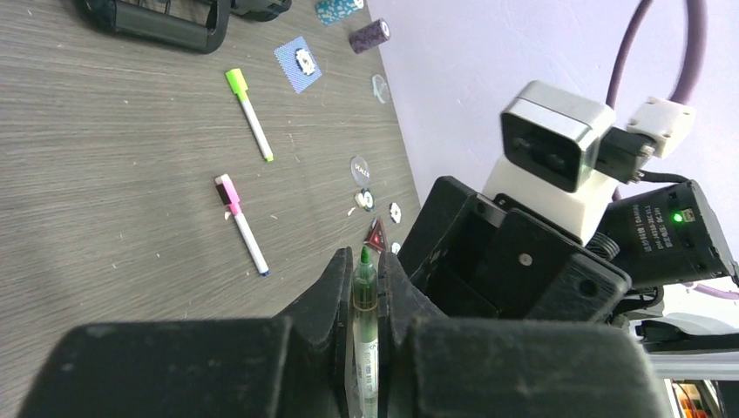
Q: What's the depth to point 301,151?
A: 504 mm
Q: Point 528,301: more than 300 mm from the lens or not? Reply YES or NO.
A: NO
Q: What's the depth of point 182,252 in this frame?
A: 329 mm
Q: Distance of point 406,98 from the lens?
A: 831 mm
